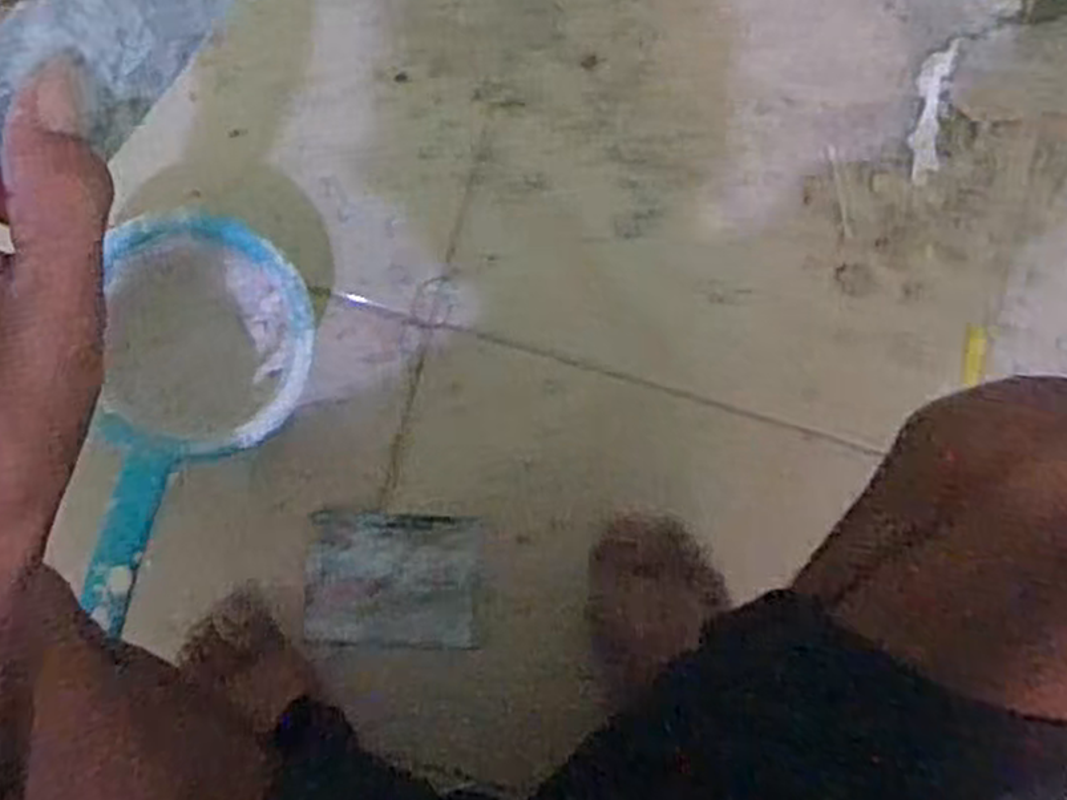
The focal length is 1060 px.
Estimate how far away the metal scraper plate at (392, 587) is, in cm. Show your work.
Edge pixels: (304, 578), (479, 578)
Real size ≈ 12.2 cm
Apparent size = 479 - 304 = 175 px
Depth = focal length · real size / apparent size = 1060 · 12.2 / 175 = 73.9 cm
